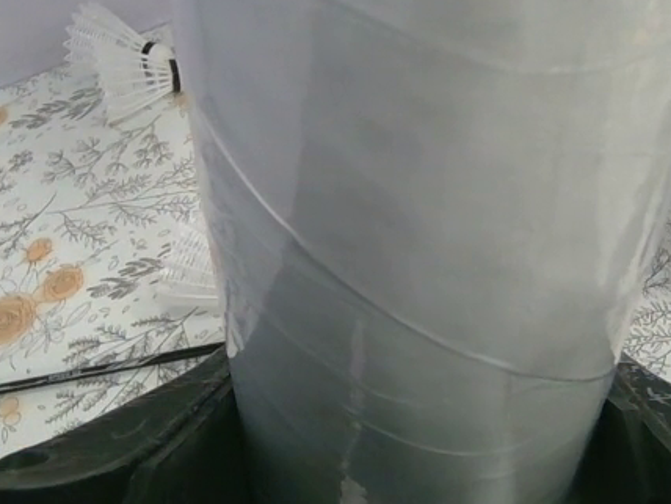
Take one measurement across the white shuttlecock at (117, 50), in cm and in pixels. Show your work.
True size ≈ 10.0 cm
Endpoints: (86, 3), (152, 104)
Apparent size = √((152 − 86)² + (104 − 3)²) = 121 px
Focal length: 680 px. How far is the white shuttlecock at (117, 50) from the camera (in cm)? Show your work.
Distance from the camera = focal length × true size ÷ apparent size = 680 × 10.0 ÷ 121 = 56.2 cm
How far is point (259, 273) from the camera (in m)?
0.074
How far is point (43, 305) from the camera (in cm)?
44.6
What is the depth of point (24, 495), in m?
0.054
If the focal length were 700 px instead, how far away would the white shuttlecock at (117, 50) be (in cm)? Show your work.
Distance from the camera = focal length × true size ÷ apparent size = 700 × 10.0 ÷ 121 = 57.9 cm
